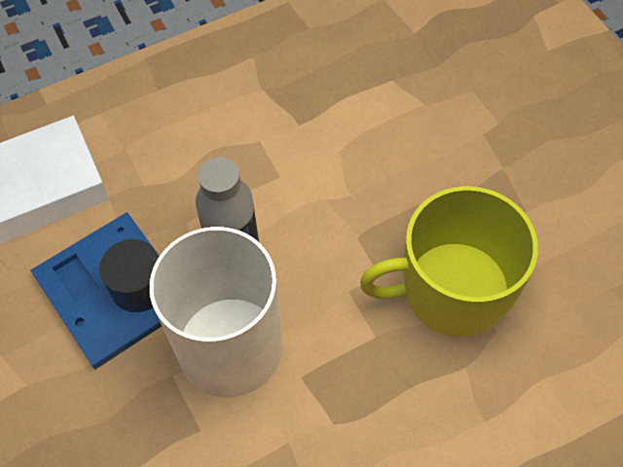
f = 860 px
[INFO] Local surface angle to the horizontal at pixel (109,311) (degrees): 0
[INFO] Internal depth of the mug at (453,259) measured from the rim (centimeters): 7.8
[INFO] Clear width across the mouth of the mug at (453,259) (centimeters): 9.0
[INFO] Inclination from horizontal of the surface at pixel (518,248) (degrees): 87
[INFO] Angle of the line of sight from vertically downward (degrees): 29
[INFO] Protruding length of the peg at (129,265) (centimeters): 3.9
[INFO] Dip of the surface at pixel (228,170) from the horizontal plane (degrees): 0
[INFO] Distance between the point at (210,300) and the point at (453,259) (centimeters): 20.4
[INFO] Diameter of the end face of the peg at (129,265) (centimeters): 4.7
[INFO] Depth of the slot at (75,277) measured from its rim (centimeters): 0.8
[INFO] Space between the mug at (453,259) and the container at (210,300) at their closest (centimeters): 6.6
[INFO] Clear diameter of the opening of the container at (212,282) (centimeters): 8.1
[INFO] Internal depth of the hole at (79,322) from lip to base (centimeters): 0.7
